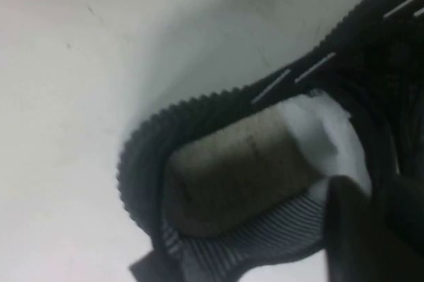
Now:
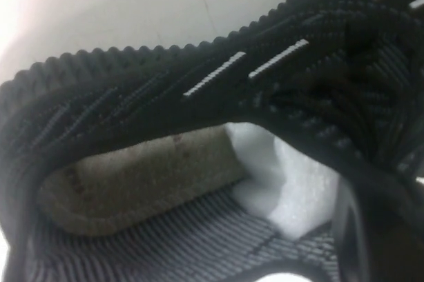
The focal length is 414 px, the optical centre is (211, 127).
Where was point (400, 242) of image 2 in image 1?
on the gripper
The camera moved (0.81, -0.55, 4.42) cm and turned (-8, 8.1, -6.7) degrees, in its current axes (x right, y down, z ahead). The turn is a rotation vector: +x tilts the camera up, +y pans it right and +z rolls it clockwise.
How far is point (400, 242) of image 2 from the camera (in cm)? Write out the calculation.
In image 1: it moves with the camera, so can't triangulate
Estimated depth ≈ 8.7 cm
